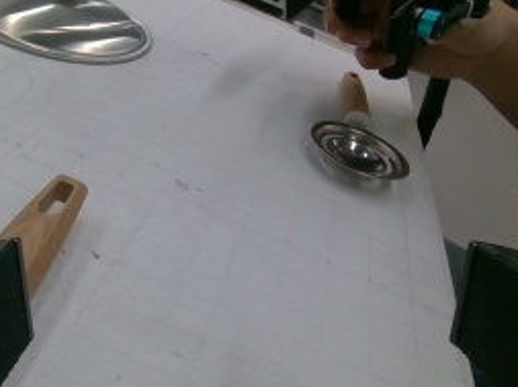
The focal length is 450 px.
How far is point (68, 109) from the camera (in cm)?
27.3
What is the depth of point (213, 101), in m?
0.336
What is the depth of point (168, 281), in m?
0.196
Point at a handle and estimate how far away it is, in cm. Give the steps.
Pixel: (41, 226)
Opposite edges: (17, 216), (61, 242)
Span in the image = √((61 − 17)² + (242 − 216)²) = 51 px
Real span ≈ 2.0 cm
Depth = focal length × real span ÷ span in the image = 450 × 2.0 ÷ 51 = 17.6 cm
